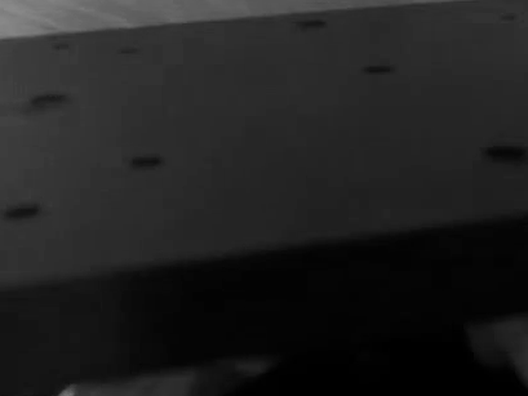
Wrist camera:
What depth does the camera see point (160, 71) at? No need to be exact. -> I'd estimate 159 mm.
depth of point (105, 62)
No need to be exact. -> Estimated at 170 mm.
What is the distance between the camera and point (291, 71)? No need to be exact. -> Depth: 153 mm.
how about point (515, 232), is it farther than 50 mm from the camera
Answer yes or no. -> Yes
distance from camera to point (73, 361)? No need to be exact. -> Point (73, 361) sits about 82 mm away.
